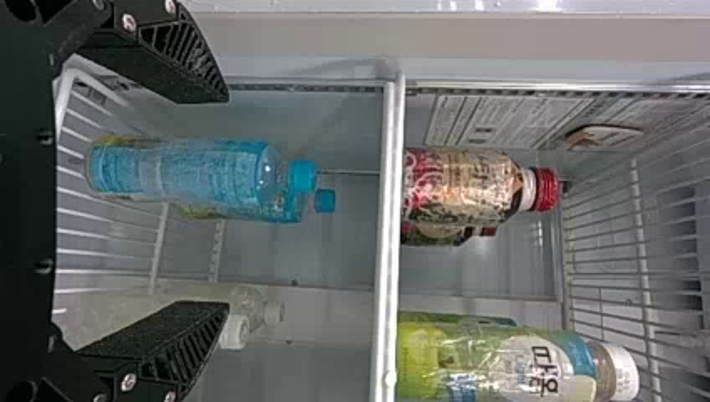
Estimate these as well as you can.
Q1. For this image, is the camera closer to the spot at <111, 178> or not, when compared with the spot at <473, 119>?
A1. yes

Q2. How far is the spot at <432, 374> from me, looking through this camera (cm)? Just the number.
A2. 26.1

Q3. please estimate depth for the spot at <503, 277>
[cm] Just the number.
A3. 59.3

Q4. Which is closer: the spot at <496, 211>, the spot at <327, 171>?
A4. spot at <496, 211>

